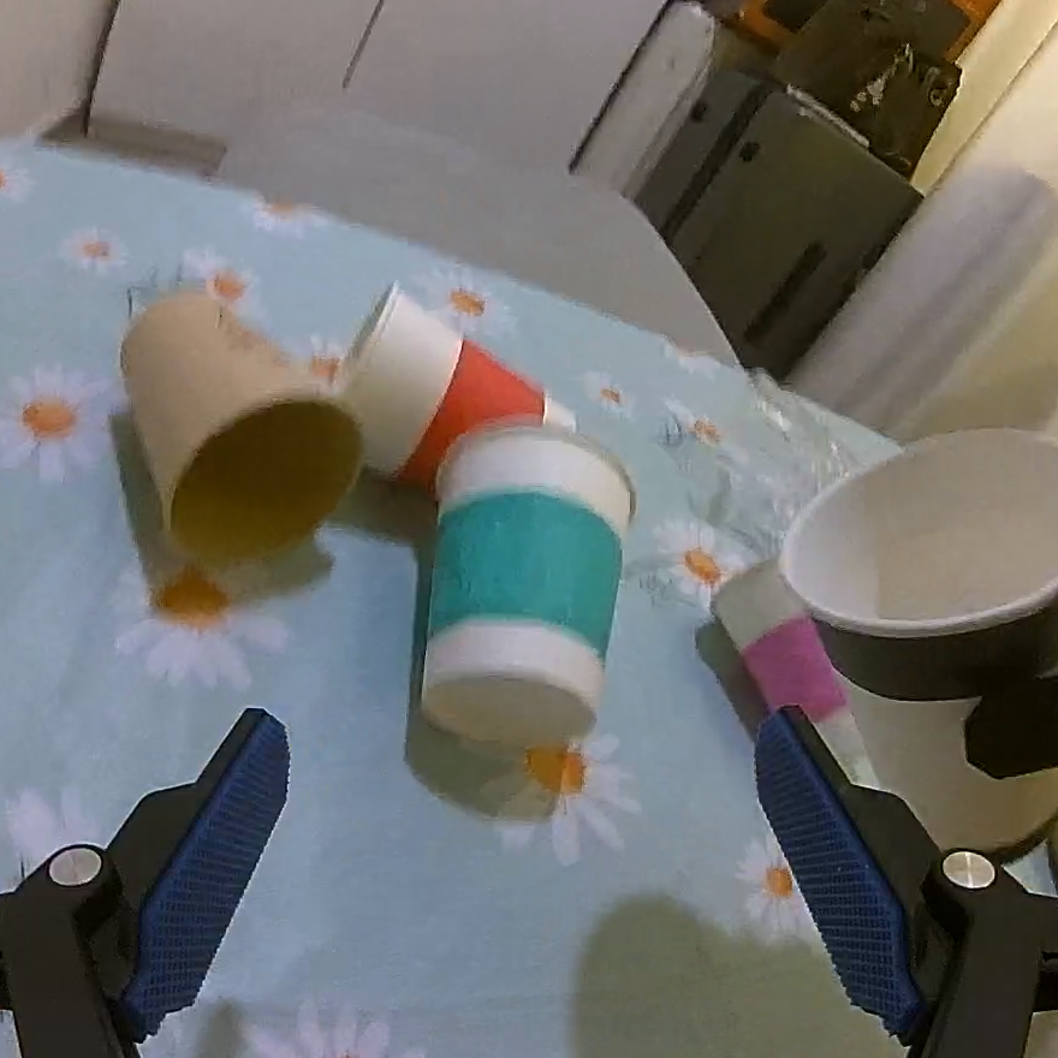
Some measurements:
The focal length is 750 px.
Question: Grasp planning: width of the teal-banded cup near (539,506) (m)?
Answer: Probably around 0.058 m.

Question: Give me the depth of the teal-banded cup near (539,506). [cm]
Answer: That's 23.3 cm.

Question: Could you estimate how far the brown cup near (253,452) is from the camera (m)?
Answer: Around 0.243 m.

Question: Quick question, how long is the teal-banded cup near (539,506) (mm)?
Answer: 106 mm end to end.

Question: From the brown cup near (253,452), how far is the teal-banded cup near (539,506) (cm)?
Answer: They're about 10.0 cm apart.

